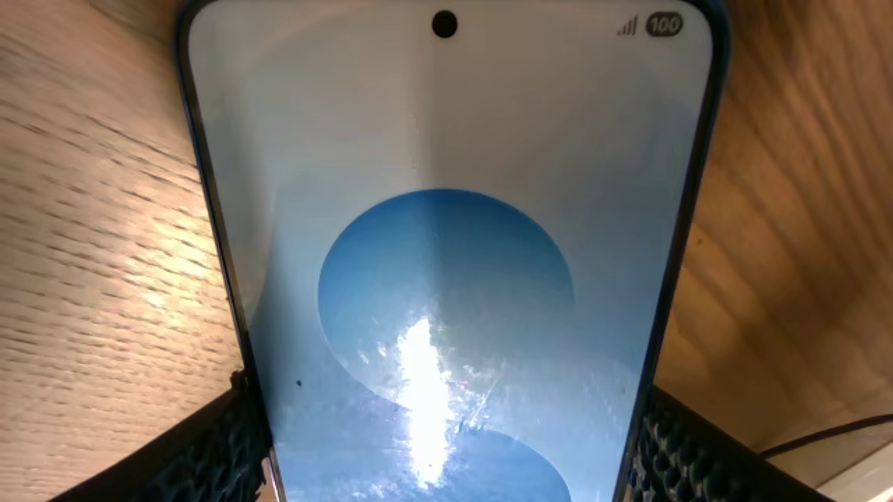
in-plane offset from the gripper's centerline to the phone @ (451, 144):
Right 1 millimetre and up 57 millimetres.
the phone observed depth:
66 millimetres.
